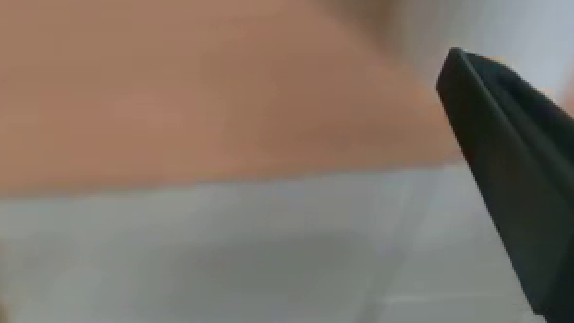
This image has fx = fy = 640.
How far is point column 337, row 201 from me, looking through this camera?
0.521m.
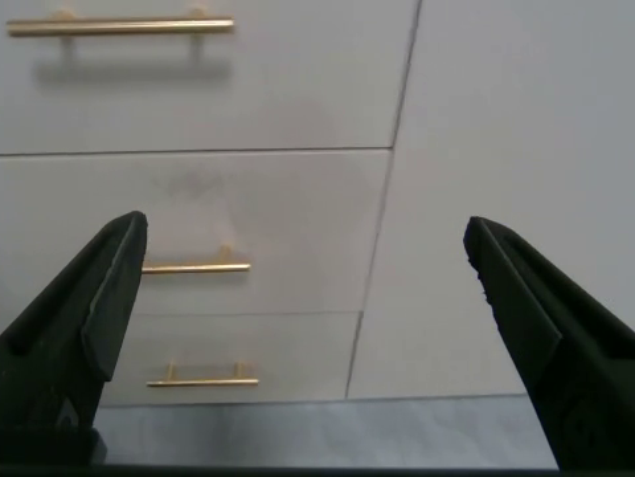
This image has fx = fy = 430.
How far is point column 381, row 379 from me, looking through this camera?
0.633m.
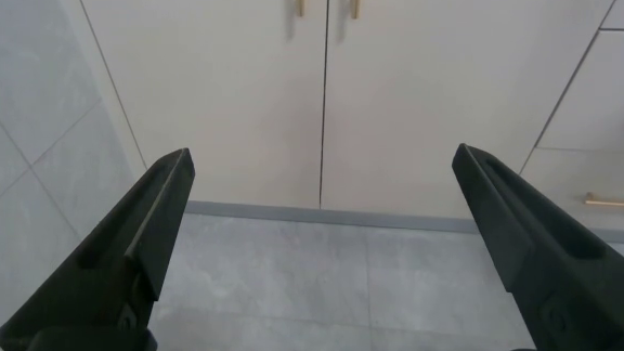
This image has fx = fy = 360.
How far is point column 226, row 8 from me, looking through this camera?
0.556m.
